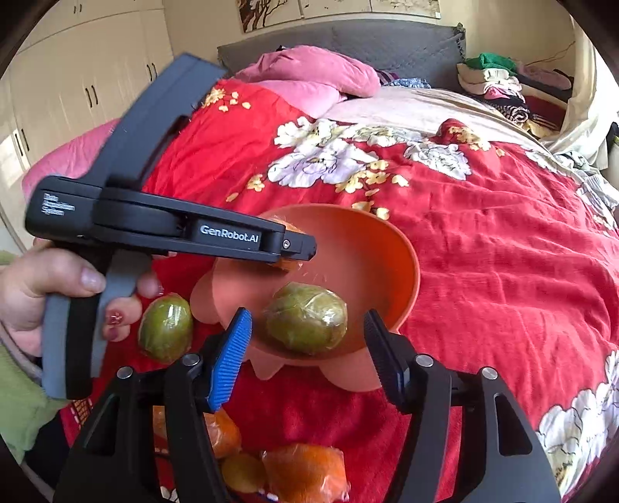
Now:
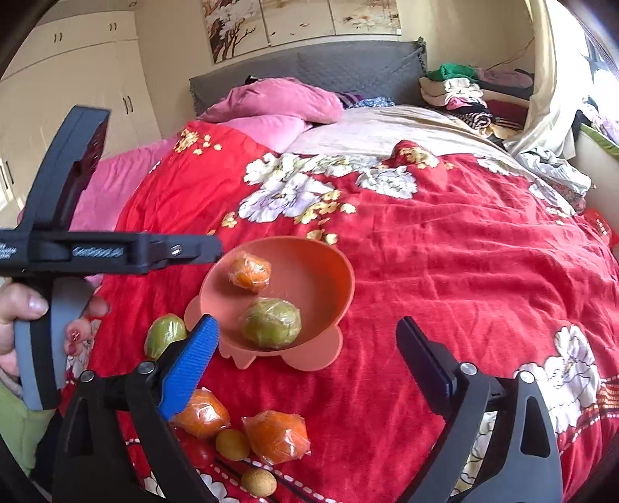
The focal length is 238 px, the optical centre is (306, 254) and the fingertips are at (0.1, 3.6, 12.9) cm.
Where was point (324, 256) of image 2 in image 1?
[379, 233]
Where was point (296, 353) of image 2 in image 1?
[340, 365]
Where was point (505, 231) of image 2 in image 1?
[565, 233]
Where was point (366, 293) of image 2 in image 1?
[427, 287]
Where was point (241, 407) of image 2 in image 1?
[257, 428]
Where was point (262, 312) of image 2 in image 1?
[298, 306]
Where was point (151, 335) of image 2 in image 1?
[146, 321]
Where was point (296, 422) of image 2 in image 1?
[335, 462]
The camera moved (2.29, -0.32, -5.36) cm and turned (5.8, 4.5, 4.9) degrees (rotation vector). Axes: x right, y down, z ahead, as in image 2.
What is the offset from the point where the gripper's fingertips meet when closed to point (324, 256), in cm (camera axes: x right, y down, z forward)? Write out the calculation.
Match in image 1: (379, 233)
Lens distortion: small
Without the rotation = (379, 233) rotated by (-5.8, -4.5, -4.9) degrees = (358, 252)
Parallax in x = 358 - 324 = 34 px
Pixels from centre = 358 - 306 = 52 px
Depth = (focal length * move right - pixels from centre * move ahead) / parallax = (238 * 2.29 - 52 * (-5.36)) / 34 = (545.02 - (-278.72)) / 34 = 823.74 / 34 = 24.2 cm
Right of the camera = (x - centre x) * depth / focal length = (324 - 306) * 24.2 / 238 = 1.8 cm
Down from the camera = (y - centre y) * depth / focal length = (256 - 254) * 24.2 / 238 = 0.2 cm
From the fingertips = (right, down, depth) - fingertips = (1.8, 0.2, 24.2) - (0.1, 3.6, 12.9) = (1.7, -3.4, 11.3) cm
Between the fingers? no
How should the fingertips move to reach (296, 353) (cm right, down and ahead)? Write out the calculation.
Match in image 1: (340, 365)
Lens distortion: small
Without the rotation = (340, 365) rotated by (-5.8, -4.5, -4.9) degrees = (333, 392)
Parallax in y = 392 - 353 = 39 px
Pixels from centre = 392 - 254 = 138 px
Depth = (focal length * move down - pixels from centre * move ahead) / parallax = (238 * (-0.32) - 138 * (-5.36)) / 39 = (-76.16 - (-739.68)) / 39 = 663.52 / 39 = 17.0 cm
Right of the camera ~ -0.8 cm
Down from the camera ~ 7.5 cm
From the fingertips = (right, down, depth) - fingertips = (-0.8, 7.5, 17.0) - (0.1, 3.6, 12.9) = (-0.9, 3.9, 4.1) cm
Between the fingers? no
